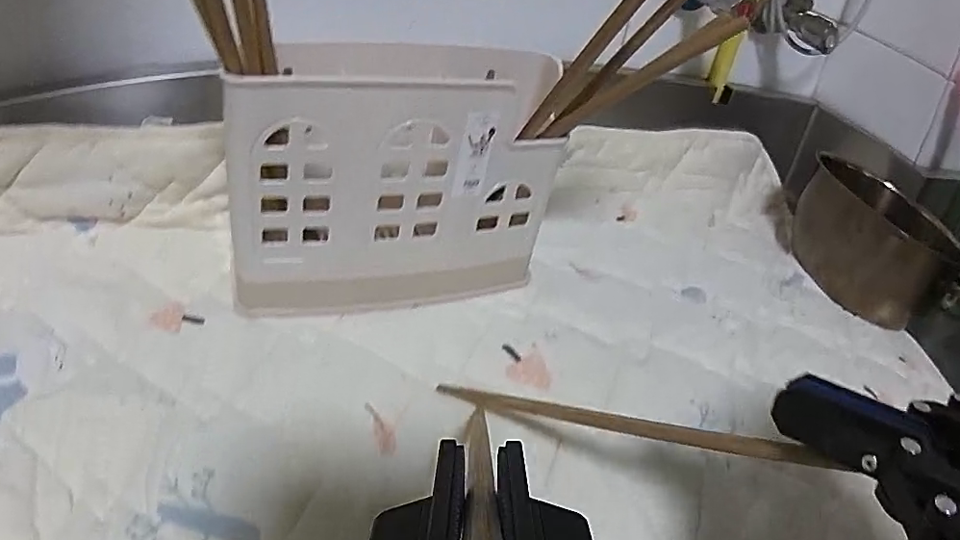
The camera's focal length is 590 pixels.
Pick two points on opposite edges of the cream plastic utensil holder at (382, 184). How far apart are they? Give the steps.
Actual size ≈ 15.5 cm
Opposite edges: (389, 44), (406, 304)
Size in pixels = √((406 − 389)² + (304 − 44)²) = 261 px
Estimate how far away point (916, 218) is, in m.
0.502
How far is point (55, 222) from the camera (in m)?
0.307
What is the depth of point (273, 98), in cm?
25.0
